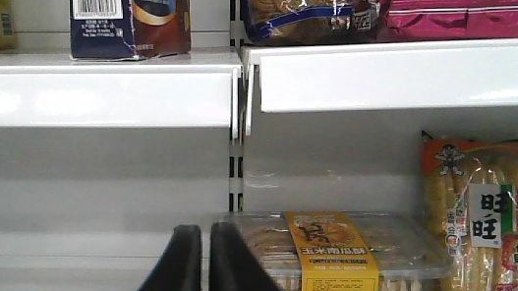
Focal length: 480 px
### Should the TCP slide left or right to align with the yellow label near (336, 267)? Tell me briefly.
Aligning the TCP with the yellow label near (336, 267) requires a shift to the right.

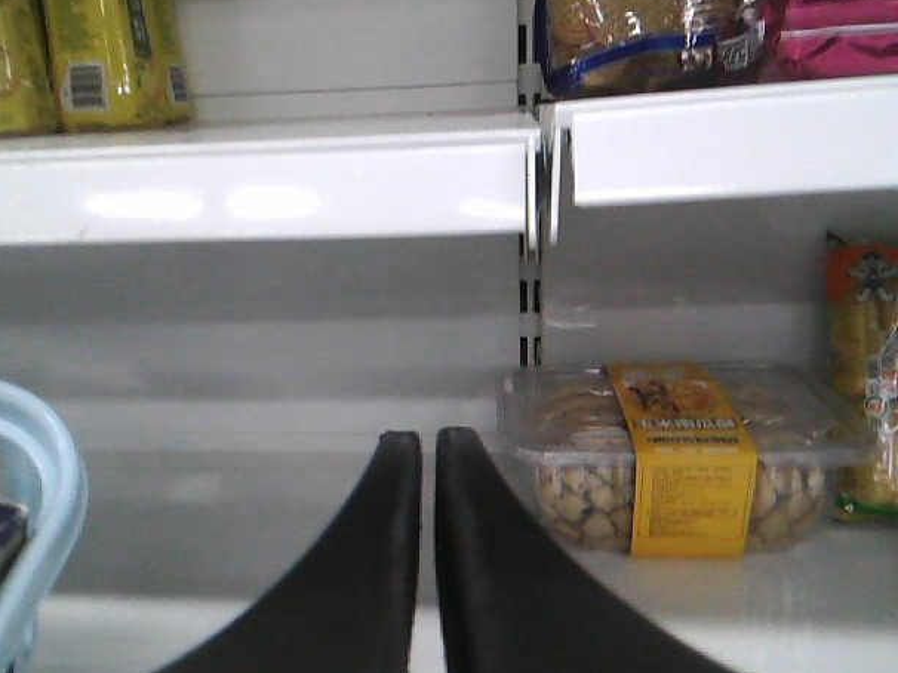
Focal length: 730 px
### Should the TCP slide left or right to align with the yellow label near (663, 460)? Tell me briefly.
Aligning the TCP with the yellow label near (663, 460) requires a shift to the right.

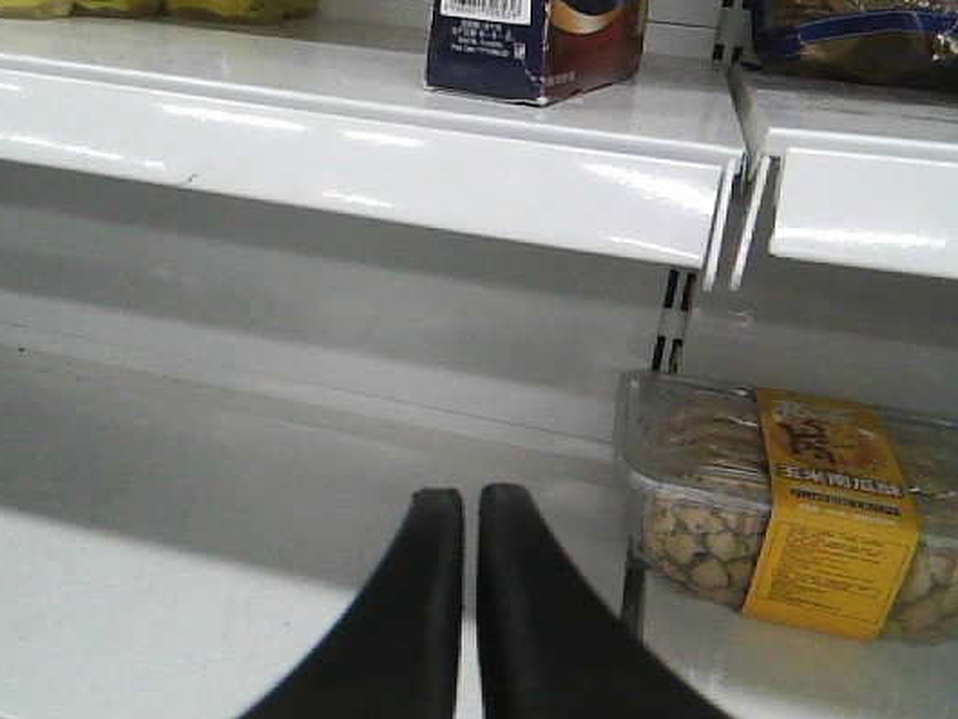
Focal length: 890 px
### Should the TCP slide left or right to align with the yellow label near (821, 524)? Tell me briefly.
Aligning the TCP with the yellow label near (821, 524) requires a shift to the right.

